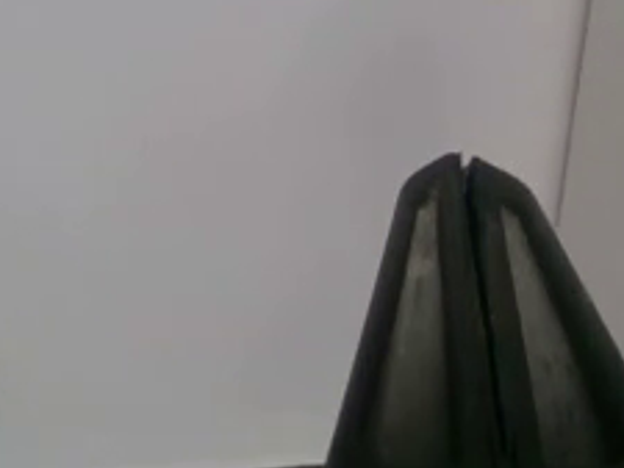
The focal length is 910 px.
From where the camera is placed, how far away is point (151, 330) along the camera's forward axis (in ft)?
2.62

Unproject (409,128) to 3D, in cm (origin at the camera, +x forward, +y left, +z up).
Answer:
(66.4, -7.3, 7.7)

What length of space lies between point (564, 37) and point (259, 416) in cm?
46.9

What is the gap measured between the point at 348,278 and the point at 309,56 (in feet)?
0.70

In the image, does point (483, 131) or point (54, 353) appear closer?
point (483, 131)

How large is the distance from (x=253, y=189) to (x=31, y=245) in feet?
0.59

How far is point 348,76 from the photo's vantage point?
63.4cm

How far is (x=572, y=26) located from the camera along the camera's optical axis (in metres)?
0.61

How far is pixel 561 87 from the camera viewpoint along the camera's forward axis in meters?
0.64

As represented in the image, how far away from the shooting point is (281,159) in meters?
0.68

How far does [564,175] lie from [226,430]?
1.370 feet

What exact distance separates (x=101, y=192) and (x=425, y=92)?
0.829 ft

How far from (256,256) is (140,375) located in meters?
0.18

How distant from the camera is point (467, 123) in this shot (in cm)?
66.4

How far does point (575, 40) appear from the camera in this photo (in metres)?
0.62

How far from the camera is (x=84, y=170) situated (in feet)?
2.24

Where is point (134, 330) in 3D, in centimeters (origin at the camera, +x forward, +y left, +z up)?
(79.9, 14.9, -8.3)

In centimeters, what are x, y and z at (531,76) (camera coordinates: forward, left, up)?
(63.6, -15.7, 11.2)

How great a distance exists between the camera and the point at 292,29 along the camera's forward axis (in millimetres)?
610
